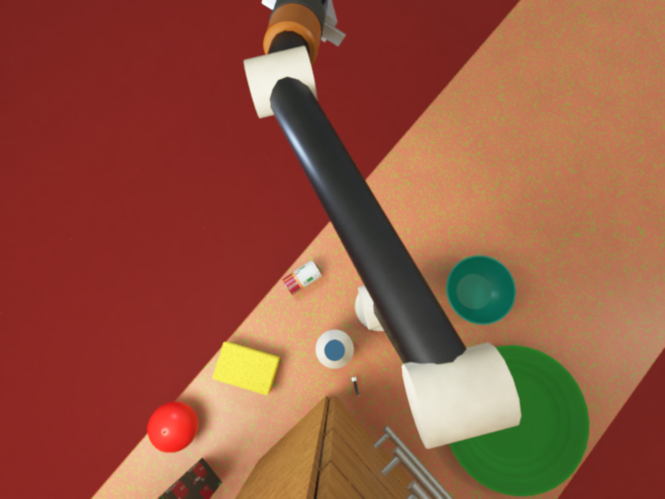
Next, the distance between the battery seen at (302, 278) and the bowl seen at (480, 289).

~31.1 cm.

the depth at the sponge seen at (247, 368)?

~74.4 cm.

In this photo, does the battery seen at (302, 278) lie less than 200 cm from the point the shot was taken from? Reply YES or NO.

YES.

